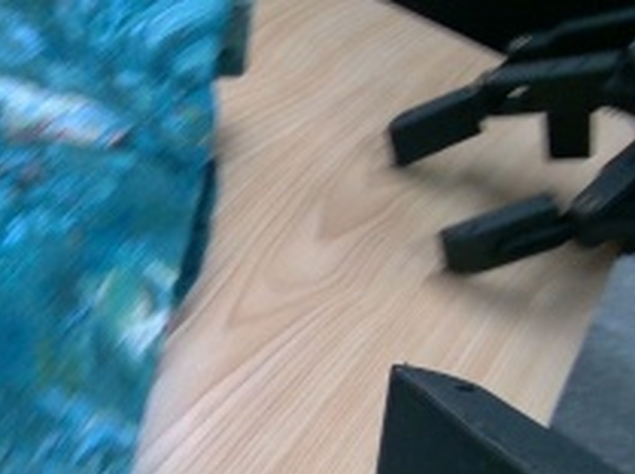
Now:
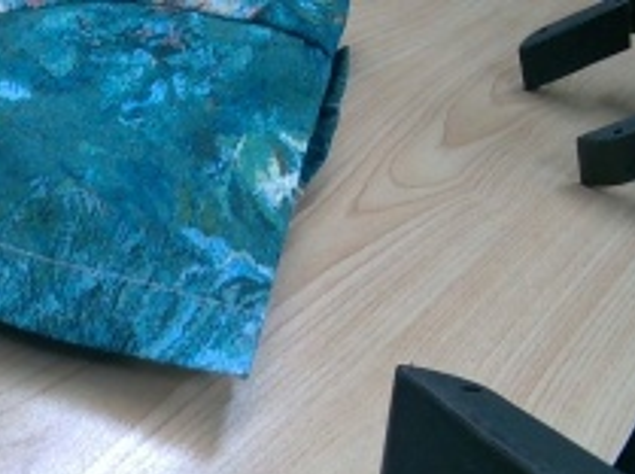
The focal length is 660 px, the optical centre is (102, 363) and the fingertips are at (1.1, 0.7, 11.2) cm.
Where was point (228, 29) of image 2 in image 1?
[90, 156]
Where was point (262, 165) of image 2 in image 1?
[126, 309]
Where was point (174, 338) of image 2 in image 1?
out of view
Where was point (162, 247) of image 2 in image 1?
[20, 417]
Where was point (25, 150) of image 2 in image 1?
out of view
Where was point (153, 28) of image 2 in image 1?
[11, 159]
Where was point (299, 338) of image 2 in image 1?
out of view
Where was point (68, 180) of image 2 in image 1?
out of view
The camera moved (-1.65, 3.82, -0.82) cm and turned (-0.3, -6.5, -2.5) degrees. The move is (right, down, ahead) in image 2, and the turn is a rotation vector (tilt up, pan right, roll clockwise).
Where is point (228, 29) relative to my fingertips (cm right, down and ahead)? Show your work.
In image 1: (90, 156)
Lens distortion: small
With the camera's turn undone = (90, 156) rotated by (0.3, 6.5, 2.5) degrees = (174, 152)
Shift in y = 152 - 29 = 123 px
Pixels from centre = 152 - 363 = -211 px
Depth = (focal length · move down - pixels from centre · move ahead) / shift = (660 · 3.82 - (-211) · (-0.82)) / 123 = (2521.2 - 173.02) / 123 = 2348.18 / 123 = 19.1 cm
Right of the camera = (x - centre x) · depth / focal length = (228 - 102) · 19.1 / 660 = 3.6 cm
Down from the camera = (y - centre y) · depth / focal length = (29 - 363) · 19.1 / 660 = -9.7 cm
From the fingertips = (right, down, depth) - fingertips = (3.6, -9.7, 19.1) - (1.1, 0.7, 11.2) = (2.5, -10.4, 7.9) cm
Would closing now pinch that exact spot? no
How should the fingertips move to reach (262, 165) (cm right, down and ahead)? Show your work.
In image 1: (126, 309)
Lens distortion: small
With the camera's turn undone = (126, 309) rotated by (0.3, 6.5, 2.5) degrees = (204, 308)
Shift in y = 308 - 165 = 143 px
Pixels from centre = 308 - 363 = -55 px
Depth = (focal length · move down - pixels from centre · move ahead) / shift = (660 · 3.82 - (-55) · (-0.82)) / 143 = (2521.2 - 45.1) / 143 = 2476.1 / 143 = 17.3 cm
Right of the camera = (x - centre x) · depth / focal length = (262 - 102) · 17.3 / 660 = 4.2 cm
Down from the camera = (y - centre y) · depth / focal length = (165 - 363) · 17.3 / 660 = -5.2 cm
From the fingertips = (right, down, depth) - fingertips = (4.2, -5.2, 17.3) - (1.1, 0.7, 11.2) = (3.1, -5.9, 6.1) cm
Would closing now pinch that exact spot? no
